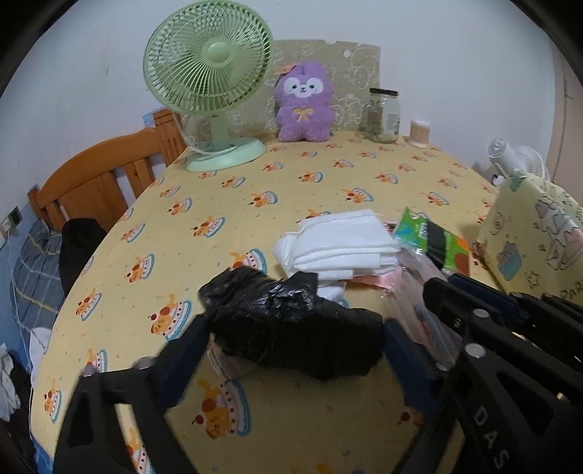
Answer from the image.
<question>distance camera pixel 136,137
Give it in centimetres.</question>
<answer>That's 46.7 centimetres.</answer>
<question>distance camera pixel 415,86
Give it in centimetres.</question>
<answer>That's 44.6 centimetres.</answer>
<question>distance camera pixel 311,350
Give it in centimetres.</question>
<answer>That's 10.1 centimetres.</answer>
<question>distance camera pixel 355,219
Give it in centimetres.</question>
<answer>That's 16.3 centimetres.</answer>
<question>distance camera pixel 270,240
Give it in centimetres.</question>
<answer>That's 21.1 centimetres.</answer>
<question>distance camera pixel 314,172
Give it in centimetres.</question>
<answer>That's 32.9 centimetres.</answer>
